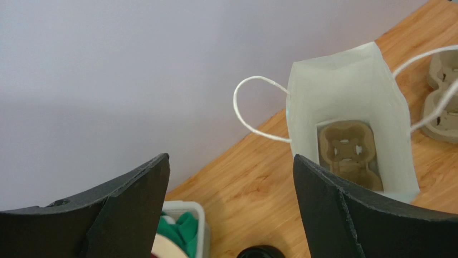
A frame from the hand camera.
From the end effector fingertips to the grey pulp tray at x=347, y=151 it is 379 millimeters.
